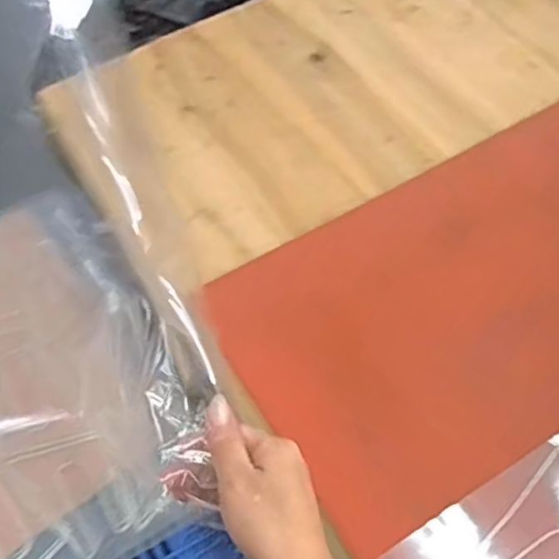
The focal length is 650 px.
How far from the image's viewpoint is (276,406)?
0.593 meters

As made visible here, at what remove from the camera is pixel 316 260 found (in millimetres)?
598

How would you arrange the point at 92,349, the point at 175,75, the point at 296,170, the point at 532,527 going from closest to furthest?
the point at 532,527, the point at 296,170, the point at 175,75, the point at 92,349

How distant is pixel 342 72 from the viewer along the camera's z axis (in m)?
0.764

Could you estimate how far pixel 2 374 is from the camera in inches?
34.26

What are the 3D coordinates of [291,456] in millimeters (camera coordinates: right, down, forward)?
(7, 102, 363)

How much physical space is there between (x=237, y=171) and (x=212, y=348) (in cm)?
24.7

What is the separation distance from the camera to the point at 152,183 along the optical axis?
25.75 inches

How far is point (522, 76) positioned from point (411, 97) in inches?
5.04

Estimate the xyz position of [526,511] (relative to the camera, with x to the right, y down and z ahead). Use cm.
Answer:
(18.6, 17.6, 46.7)

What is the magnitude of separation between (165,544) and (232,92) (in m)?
0.529

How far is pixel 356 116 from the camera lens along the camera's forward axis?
731 mm

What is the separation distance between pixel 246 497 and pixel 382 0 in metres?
0.676

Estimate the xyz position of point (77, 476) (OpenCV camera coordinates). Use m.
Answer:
(-0.251, 0.244, 0.780)

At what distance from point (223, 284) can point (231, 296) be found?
13 mm

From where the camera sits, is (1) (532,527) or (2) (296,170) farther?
(2) (296,170)

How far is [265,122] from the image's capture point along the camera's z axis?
0.726 m

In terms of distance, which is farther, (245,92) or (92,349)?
(92,349)

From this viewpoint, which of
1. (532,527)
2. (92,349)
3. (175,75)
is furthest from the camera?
(92,349)

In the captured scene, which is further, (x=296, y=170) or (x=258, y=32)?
(x=258, y=32)

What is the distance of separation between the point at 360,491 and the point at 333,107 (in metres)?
0.413

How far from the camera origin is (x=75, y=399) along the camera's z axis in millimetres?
838

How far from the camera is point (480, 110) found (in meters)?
0.729
